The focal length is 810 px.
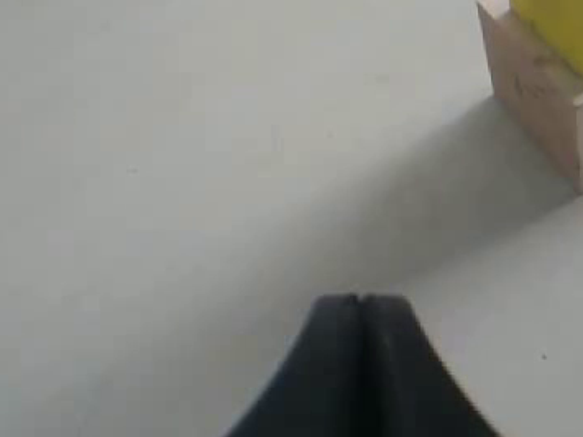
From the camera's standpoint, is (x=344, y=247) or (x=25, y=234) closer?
(x=344, y=247)

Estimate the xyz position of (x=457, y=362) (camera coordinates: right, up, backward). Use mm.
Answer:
(77, -67, -381)

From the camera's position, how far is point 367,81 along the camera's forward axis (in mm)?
473

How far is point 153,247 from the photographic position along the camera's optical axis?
0.468 metres

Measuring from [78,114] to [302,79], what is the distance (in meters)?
0.153

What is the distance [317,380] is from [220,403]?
32.9cm

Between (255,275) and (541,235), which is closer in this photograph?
(541,235)

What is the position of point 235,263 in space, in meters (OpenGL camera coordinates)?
(-0.030, -0.024, -0.445)

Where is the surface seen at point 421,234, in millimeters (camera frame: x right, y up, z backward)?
(67, -8, -416)

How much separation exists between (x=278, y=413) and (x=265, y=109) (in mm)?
412

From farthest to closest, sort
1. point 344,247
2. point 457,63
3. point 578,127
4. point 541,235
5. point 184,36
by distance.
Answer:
point 184,36 → point 457,63 → point 344,247 → point 541,235 → point 578,127

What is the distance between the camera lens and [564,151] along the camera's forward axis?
38.0cm

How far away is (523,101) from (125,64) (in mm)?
275

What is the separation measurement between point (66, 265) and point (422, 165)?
0.696 feet

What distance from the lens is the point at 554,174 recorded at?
0.406m

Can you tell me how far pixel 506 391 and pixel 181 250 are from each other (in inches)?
7.61

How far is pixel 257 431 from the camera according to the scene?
8.3cm

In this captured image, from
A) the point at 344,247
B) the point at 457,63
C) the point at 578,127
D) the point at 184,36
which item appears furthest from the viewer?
the point at 184,36

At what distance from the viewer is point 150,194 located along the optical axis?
19.15 inches

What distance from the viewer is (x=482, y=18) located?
0.383m

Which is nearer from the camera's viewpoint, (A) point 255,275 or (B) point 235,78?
(A) point 255,275

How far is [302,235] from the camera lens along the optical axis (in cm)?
43.9

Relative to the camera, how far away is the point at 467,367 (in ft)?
1.240
